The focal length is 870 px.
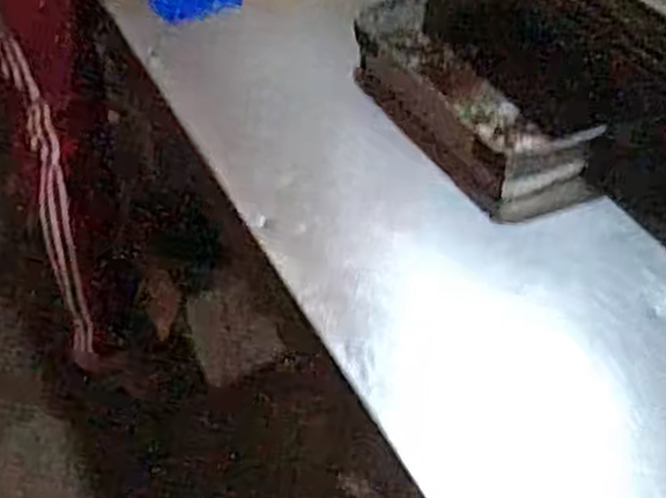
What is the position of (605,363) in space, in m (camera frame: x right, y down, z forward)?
(0.249, 0.105, 0.774)

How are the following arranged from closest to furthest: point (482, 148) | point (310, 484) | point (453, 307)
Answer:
point (453, 307)
point (482, 148)
point (310, 484)

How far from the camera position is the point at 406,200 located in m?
0.942

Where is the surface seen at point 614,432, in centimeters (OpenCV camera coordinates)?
(24.0, 15.7, 72.1)

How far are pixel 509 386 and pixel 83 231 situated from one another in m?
1.120

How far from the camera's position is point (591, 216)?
0.892 m

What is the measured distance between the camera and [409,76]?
1122 mm

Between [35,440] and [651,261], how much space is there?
56.81 inches

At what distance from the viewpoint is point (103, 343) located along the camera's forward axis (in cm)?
174.4

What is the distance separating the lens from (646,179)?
0.868m

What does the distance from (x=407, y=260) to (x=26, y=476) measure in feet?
4.142

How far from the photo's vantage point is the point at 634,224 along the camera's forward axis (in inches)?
34.52

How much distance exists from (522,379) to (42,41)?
115.3 centimetres

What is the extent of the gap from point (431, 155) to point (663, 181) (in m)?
0.267

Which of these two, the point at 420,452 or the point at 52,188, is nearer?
the point at 420,452

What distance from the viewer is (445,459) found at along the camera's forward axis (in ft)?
2.342

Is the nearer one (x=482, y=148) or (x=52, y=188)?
(x=482, y=148)

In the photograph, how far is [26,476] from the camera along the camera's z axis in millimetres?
1834

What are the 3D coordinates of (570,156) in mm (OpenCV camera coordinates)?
(259, -101, 924)

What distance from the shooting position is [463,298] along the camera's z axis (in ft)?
2.769

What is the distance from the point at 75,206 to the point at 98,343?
275 mm

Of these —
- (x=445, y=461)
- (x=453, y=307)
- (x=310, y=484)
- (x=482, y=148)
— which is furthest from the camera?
(x=310, y=484)

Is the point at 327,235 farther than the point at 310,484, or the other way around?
the point at 310,484
